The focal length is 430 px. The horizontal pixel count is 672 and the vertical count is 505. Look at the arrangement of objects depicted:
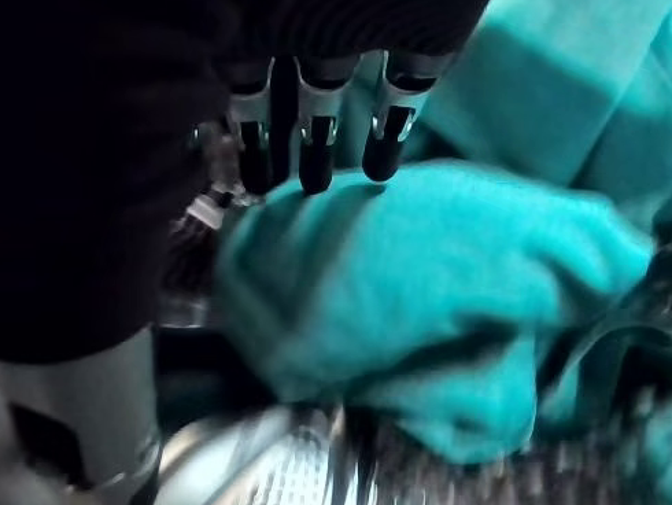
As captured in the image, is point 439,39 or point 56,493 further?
point 56,493

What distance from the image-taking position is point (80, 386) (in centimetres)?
6.9

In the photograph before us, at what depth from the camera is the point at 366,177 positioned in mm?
180

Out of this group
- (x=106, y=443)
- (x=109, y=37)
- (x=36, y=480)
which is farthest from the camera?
(x=36, y=480)

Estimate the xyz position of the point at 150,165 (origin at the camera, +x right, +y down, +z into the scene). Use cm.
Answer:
(-2.5, -1.2, 5.7)

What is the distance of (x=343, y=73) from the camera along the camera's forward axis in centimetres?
14.1

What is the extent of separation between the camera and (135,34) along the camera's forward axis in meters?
0.05

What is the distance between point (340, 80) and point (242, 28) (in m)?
0.09

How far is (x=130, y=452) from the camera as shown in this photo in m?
0.08

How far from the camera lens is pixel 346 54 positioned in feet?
0.26

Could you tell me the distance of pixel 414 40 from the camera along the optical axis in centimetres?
8.3

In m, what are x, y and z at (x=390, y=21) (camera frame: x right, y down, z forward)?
(0.008, -0.037, 0.075)

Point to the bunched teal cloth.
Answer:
(438,280)

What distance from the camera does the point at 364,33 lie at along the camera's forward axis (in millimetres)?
75

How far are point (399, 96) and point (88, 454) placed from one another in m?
0.12

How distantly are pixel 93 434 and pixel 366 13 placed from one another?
0.283 ft

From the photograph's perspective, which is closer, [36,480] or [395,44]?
[395,44]

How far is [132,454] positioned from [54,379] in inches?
0.95
